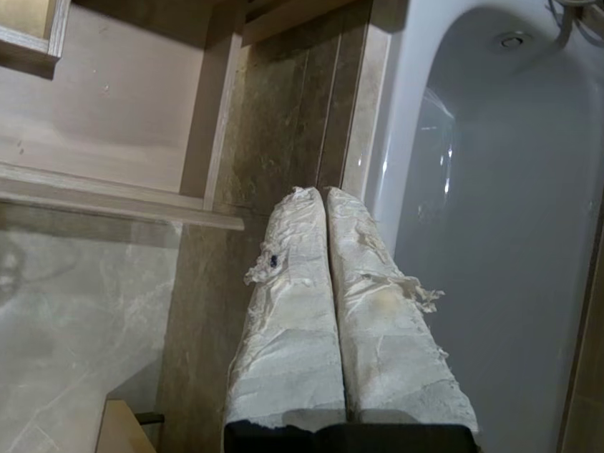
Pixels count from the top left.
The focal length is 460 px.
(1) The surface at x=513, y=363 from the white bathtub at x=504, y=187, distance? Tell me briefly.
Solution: ~44.0 cm
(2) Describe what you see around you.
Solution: I'm looking down in what appears to be a bathroom, with a white bathtub on the right and brownish tiled surfaces in the middle. On the upper left is an open, empty-looking wooden drawer or compartment, with a grey marbled surface below it. My two gripper fingers reach in from the bottom.
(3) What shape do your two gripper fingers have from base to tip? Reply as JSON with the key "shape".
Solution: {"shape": "long and tapered, narrower at the tips"}
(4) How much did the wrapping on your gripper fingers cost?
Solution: Can't tell from a photo.
